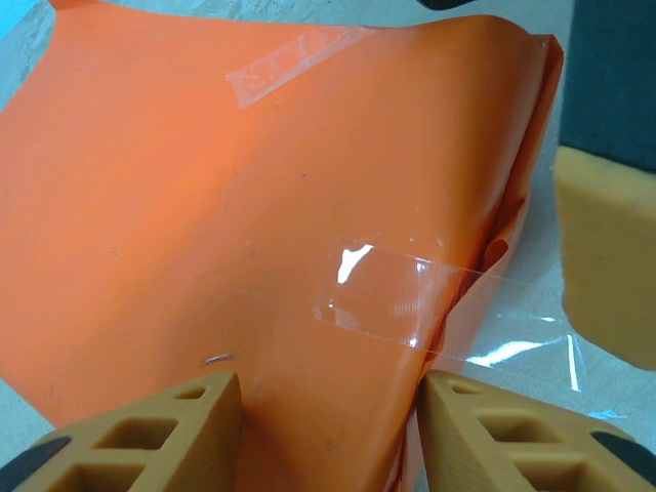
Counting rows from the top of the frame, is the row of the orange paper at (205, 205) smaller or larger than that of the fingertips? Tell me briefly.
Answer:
The row number is smaller for the orange paper at (205, 205).
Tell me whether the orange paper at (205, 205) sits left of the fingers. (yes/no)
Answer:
Yes
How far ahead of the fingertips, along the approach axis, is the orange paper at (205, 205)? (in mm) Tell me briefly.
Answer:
Close to 41mm.
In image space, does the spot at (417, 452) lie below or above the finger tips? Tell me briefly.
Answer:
In the picture, the spot at (417, 452) is below the finger tips.
